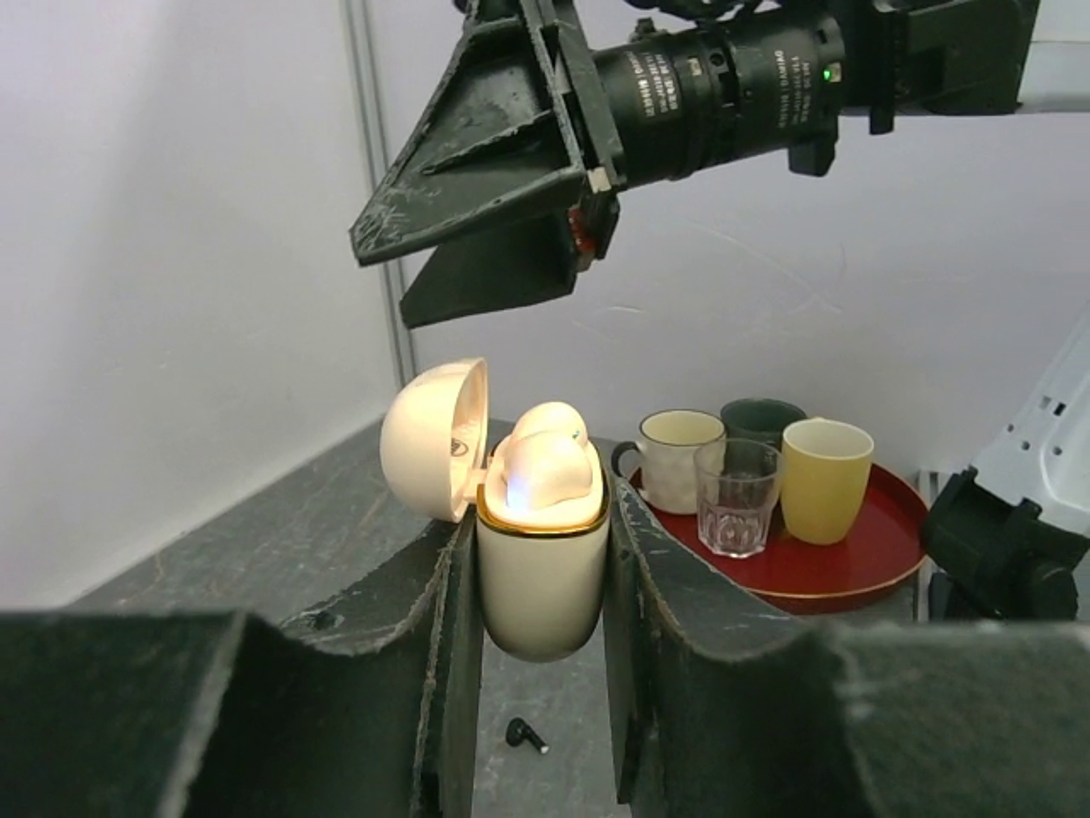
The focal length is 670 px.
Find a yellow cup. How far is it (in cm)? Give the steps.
Position in the image: (826, 481)
Opposite edges: (813, 544), (831, 419)
Size in the image = sqrt((831 - 813)**2 + (544 - 419)**2) = 126 px
Real size ~ 12.2 cm
Depth = focal length * real size / size in the image = 670 * 12.2 / 126 = 64.9 cm
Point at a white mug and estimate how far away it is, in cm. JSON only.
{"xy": [678, 460], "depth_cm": 66.9}
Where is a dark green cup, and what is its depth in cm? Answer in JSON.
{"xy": [762, 418], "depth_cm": 71.4}
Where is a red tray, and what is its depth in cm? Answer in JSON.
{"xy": [860, 571], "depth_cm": 60.6}
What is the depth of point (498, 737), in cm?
46.6
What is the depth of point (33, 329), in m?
0.59
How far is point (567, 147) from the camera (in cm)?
21.1
